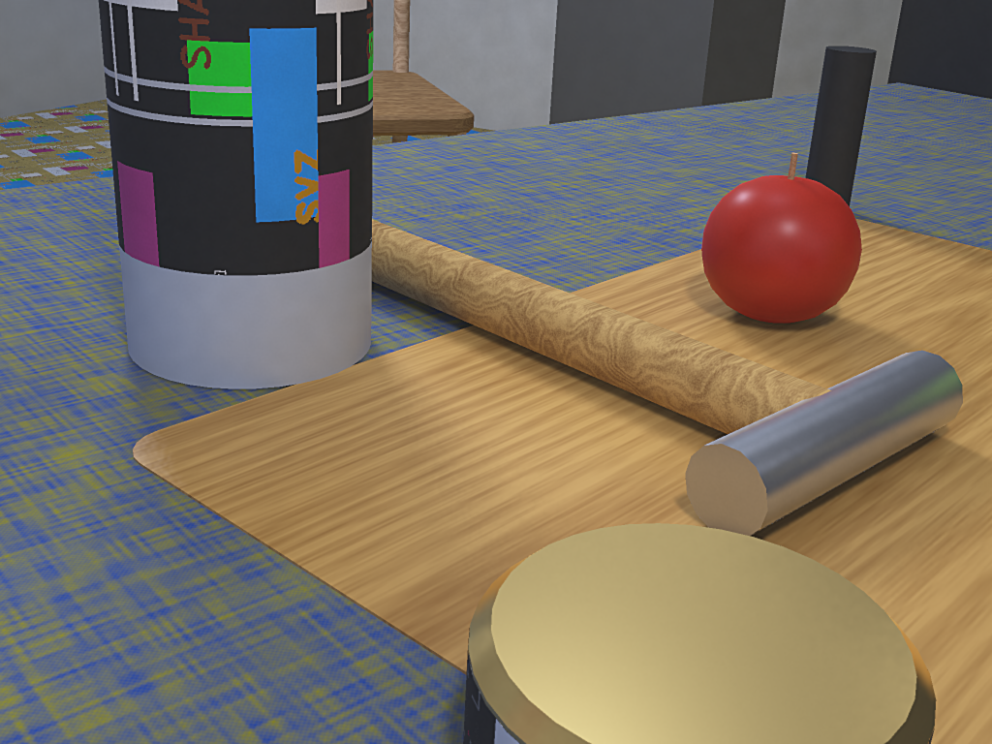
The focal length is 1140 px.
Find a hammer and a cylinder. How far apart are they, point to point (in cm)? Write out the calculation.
Hammer: pixel (695, 384), depth ≈ 36.1 cm
Cylinder: pixel (840, 117), depth ≈ 61.1 cm
Gap in the image plane ≈ 18.5 cm
Depth gap = 61.1 - 36.1 = 25.0 cm
Distance = √(gap in the image plane² + depth gap²) = √(18.5² + 25.0²) = 31.1 cm
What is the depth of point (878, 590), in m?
0.29
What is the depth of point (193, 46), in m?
0.34
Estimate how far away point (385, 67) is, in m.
4.02
